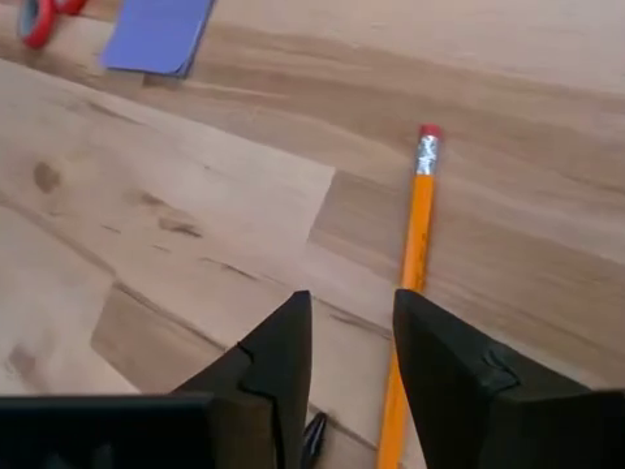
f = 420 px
[request] A tray lid slides in from the camera's right side. Which is hidden first: the orange pencil at column 391, row 444 or the scissors at column 43, row 21?
[reply] The orange pencil.
[request] If the image is cropped to the columns between its right edge and the orange pencil at column 391, row 444's center, is the scissors at column 43, row 21's center inside the crop?
[reply] No.
[request] If an ultrasonic sensor beside the lens pinged both, which echo would return last: the orange pencil at column 391, row 444 or the scissors at column 43, row 21?
[reply] The scissors.
[request] If the picture loses rows of pixels from its bottom, does the orange pencil at column 391, row 444 outlast the scissors at column 43, row 21?
[reply] No.
[request] If you set aside whichever of the scissors at column 43, row 21 and the orange pencil at column 391, row 444 is farther from the camera, is the scissors at column 43, row 21 what remains?
[reply] No.
